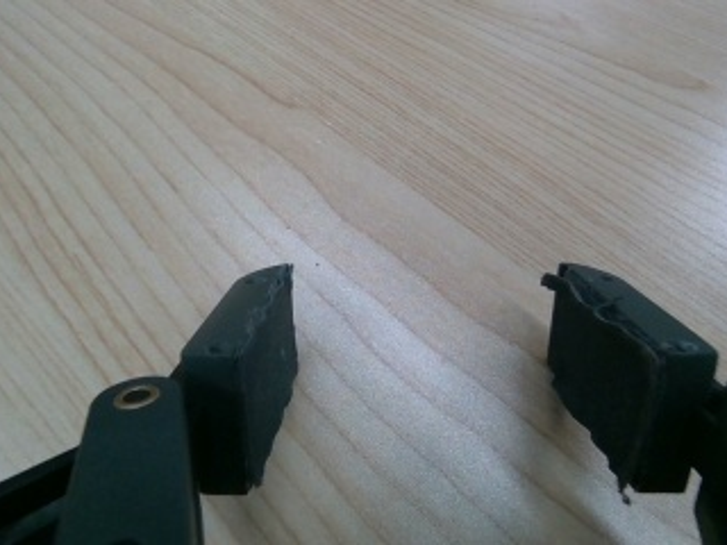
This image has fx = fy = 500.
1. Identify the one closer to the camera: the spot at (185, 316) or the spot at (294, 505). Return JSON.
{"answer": "spot at (294, 505)"}
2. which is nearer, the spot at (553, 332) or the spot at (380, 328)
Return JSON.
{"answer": "spot at (553, 332)"}
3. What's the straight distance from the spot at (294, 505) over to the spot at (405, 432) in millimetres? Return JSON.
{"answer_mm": 25}
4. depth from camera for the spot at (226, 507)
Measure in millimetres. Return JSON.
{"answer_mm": 95}
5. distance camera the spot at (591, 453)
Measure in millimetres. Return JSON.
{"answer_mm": 96}
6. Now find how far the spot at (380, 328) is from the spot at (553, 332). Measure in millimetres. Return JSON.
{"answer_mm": 39}
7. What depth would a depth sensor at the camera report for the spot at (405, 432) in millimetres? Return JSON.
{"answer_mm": 100}
